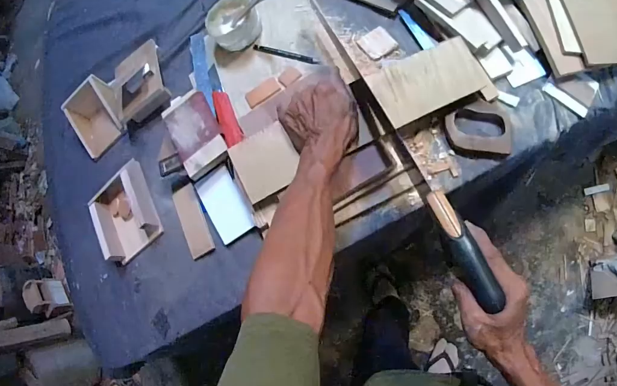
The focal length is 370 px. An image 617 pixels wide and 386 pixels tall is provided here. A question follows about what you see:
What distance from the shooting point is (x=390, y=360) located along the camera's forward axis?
3.170ft

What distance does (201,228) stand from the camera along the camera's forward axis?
1.870 feet

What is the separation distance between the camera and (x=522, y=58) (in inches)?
19.77

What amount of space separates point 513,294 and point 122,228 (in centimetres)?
63.6

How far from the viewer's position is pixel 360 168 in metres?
0.494

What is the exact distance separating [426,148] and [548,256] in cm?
94.0

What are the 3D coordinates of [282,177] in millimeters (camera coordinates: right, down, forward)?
(-35, -21, 498)

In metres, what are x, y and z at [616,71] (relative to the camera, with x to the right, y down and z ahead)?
(0.521, -0.232, 0.454)

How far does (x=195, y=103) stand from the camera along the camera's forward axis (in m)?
0.569

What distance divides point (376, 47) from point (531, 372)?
20.19 inches

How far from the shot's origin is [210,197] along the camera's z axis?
573 millimetres

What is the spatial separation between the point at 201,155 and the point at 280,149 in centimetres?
12.6

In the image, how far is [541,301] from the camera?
1.089 metres

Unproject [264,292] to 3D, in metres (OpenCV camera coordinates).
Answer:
(-0.039, 0.082, 0.302)

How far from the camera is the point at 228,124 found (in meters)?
0.555

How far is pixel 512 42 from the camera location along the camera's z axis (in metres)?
0.481
